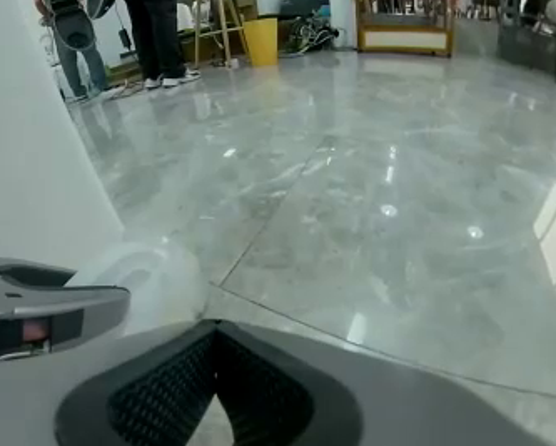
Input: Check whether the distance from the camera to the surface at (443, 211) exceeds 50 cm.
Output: no
